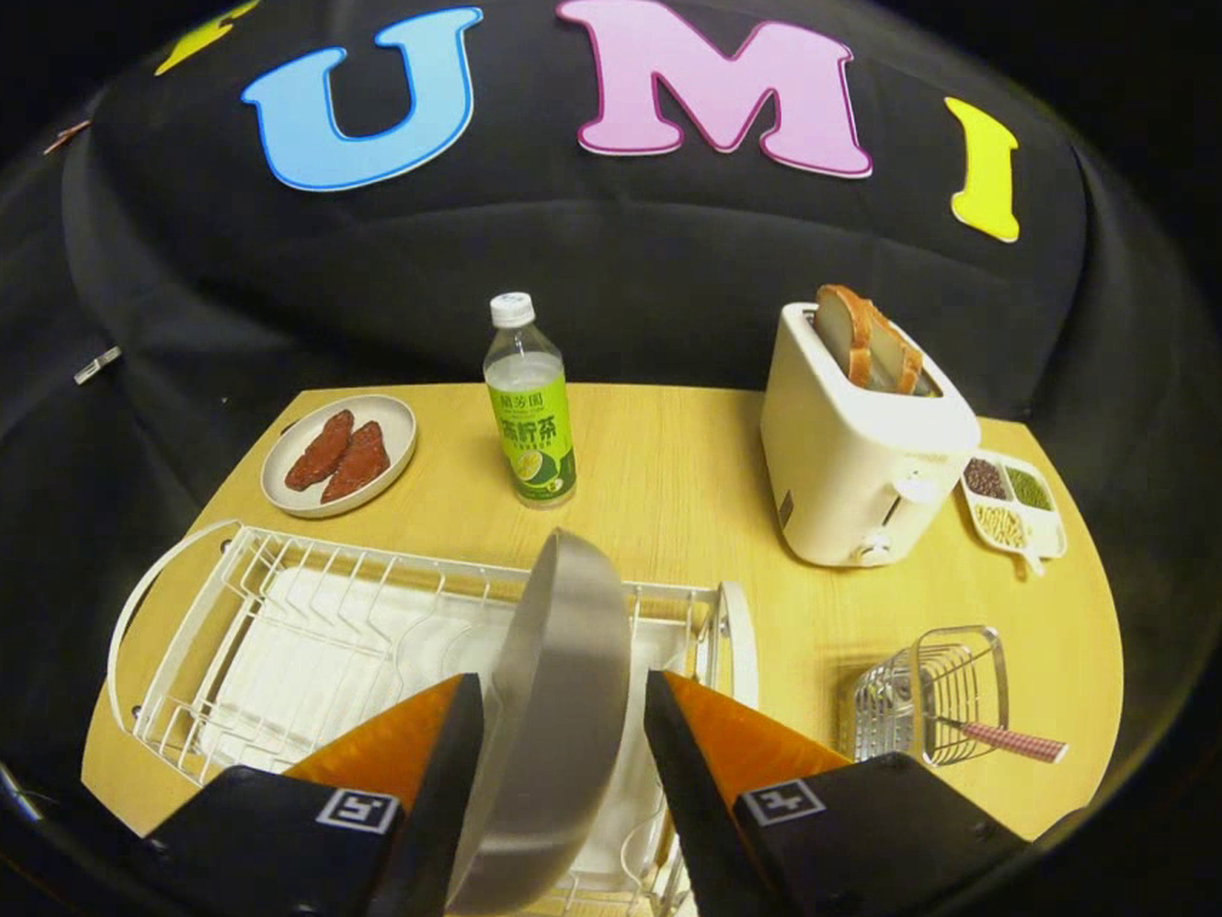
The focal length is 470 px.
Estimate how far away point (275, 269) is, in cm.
48.6
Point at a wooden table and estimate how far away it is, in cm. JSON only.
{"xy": [696, 464], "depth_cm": 46.2}
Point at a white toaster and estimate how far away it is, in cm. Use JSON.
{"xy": [860, 449], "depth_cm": 25.3}
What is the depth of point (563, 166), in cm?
38.0
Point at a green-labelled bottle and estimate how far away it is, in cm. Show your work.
Position in the image: (528, 406)
Edges: (493, 408), (565, 390)
Apparent span = sqrt((565 - 493)^2 + (408 - 390)^2) = 74 px
True span: about 5.6 cm
Depth = focal length * true span / apparent span = 470 * 5.6 / 74 = 35.6 cm
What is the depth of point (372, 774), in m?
0.078
